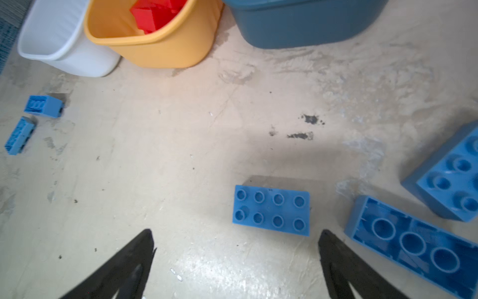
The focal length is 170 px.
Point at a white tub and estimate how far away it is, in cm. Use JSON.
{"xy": [53, 41], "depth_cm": 30.1}
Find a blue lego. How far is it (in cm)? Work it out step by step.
Position in the image: (269, 209)
Edge pixels: (233, 206), (309, 214)
Apparent size = √((309 - 233)² + (214 - 206)²) = 76 px
Physical size ≈ 6.2 cm
Distance = focal length × physical size / apparent size = 170 × 6.2 / 76 = 13.9 cm
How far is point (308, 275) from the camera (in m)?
0.139
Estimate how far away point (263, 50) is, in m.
0.198
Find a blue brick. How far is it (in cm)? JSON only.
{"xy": [42, 105], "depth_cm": 29.2}
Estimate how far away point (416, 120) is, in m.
0.138
